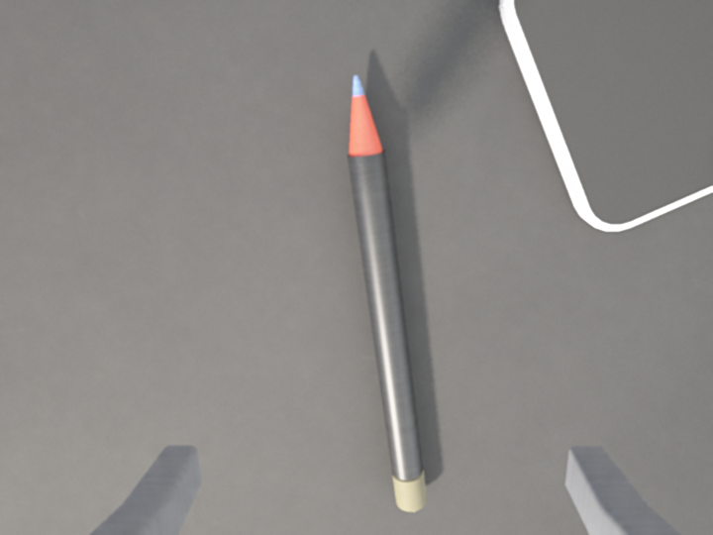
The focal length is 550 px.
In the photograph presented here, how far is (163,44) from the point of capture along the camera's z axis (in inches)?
6.03

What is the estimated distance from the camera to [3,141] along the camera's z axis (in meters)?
0.164

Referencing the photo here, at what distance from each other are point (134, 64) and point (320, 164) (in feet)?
0.192

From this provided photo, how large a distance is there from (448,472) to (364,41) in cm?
14.5

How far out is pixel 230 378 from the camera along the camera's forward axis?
18.7cm

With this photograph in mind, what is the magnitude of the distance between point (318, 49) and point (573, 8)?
0.066 meters

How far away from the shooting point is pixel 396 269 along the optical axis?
163 millimetres

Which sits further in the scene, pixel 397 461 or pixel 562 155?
pixel 397 461

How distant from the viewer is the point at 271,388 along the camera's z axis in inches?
7.40

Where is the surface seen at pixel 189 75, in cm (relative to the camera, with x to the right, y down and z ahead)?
(-4.7, -5.4, 15.6)

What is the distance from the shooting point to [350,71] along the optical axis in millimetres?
154

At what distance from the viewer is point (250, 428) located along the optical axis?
0.635 ft

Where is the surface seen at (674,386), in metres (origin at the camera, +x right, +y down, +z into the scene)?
(0.104, 0.039, 0.182)

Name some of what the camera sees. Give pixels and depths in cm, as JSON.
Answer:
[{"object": "pen", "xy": [385, 303], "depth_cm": 16.4}]

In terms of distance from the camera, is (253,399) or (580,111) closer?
(580,111)

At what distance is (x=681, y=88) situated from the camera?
0.473 ft

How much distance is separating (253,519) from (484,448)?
0.090 m

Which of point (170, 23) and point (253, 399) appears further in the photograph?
point (253, 399)
